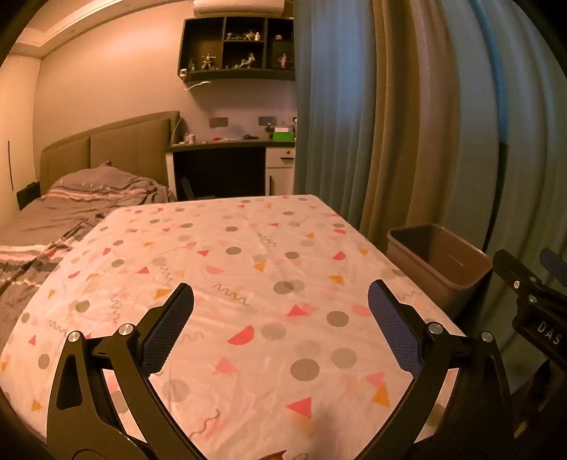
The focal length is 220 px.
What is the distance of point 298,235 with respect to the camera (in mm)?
507

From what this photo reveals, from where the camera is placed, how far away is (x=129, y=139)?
141.0 cm

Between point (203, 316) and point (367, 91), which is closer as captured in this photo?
point (203, 316)

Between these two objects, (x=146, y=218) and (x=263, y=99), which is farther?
(x=263, y=99)

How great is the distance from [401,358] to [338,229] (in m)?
0.49

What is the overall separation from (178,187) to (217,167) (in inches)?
14.68

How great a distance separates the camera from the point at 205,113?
5.622 feet

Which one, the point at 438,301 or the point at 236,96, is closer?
the point at 438,301

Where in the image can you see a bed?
(53, 212)

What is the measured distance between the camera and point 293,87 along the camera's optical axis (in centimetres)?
178.7

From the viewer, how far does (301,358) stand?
21.8 cm

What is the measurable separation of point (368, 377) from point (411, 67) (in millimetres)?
740

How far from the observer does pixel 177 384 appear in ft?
0.56

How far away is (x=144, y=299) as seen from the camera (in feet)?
0.93

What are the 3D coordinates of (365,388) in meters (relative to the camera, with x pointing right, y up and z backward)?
(0.092, -0.180, -0.174)

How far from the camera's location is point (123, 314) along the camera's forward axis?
0.24 m

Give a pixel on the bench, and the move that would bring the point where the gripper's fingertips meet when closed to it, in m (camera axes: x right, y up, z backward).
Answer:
(248, 269), offset (-0.059, -0.045, -0.252)

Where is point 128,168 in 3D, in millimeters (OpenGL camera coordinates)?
(-1290, 479, -1438)

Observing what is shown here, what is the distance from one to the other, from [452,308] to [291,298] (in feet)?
0.98
